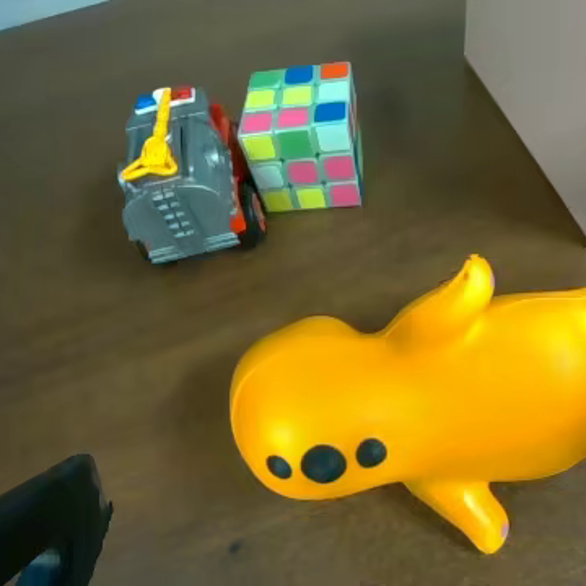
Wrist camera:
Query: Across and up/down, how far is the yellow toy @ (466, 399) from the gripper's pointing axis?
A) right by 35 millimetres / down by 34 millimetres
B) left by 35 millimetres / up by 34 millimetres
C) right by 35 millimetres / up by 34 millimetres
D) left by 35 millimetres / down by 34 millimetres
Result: A) right by 35 millimetres / down by 34 millimetres
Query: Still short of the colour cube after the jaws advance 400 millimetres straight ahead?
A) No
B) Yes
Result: A) No
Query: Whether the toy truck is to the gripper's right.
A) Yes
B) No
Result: B) No
